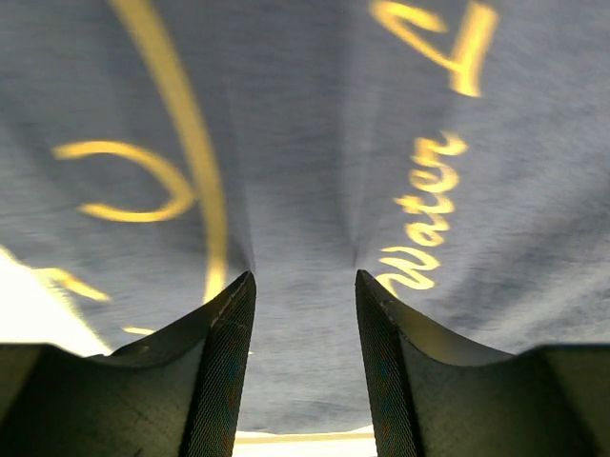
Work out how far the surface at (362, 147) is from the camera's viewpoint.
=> 0.116 meters
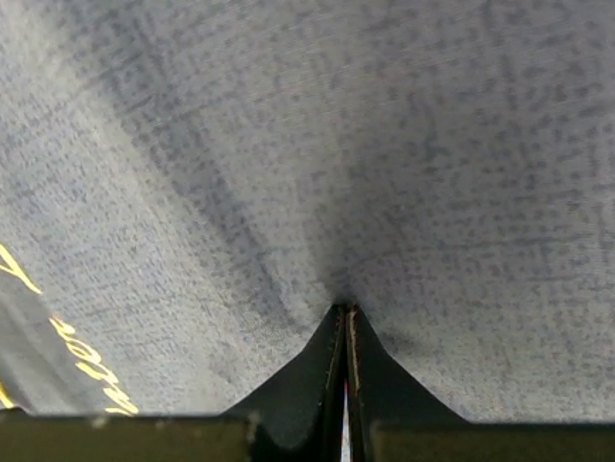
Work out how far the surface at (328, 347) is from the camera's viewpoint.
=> 0.106 meters
